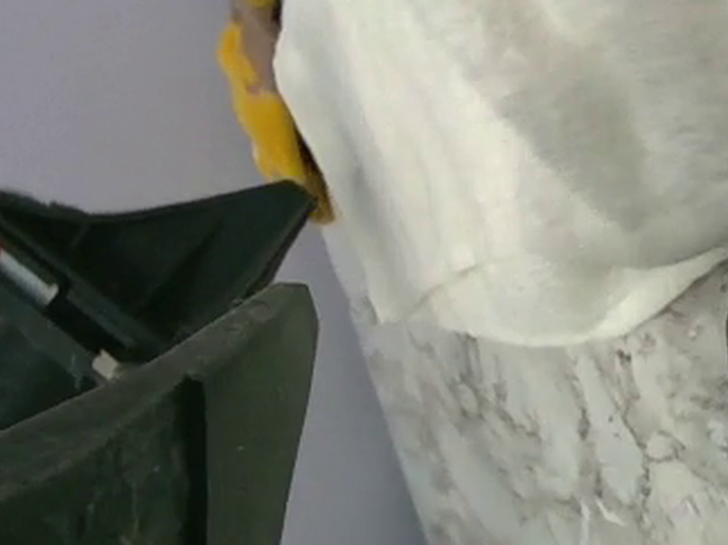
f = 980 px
Find the depth of the spot at pixel x=10, y=48.
1: 52.6 inches
2: 30.0 inches
Answer:
2
What's the range from the camera to the spot at pixel x=149, y=91?
1: 30.4 inches
2: 120.1 inches
3: 238.6 inches
4: 60.4 inches
Answer:
1
Camera distance of the spot at pixel x=149, y=352?
1: 15.4 inches
2: 22.7 inches
3: 33.4 inches
4: 49.2 inches
Answer:
1
Which is the closer of the two, the spot at pixel x=600, y=532 or the spot at pixel x=260, y=408?
1: the spot at pixel x=260, y=408
2: the spot at pixel x=600, y=532
Answer:
1
Tell me how far into the scene the spot at pixel x=120, y=284 sits, measured from the camera.
1: 16.1 inches
2: 8.0 inches
Answer:
1
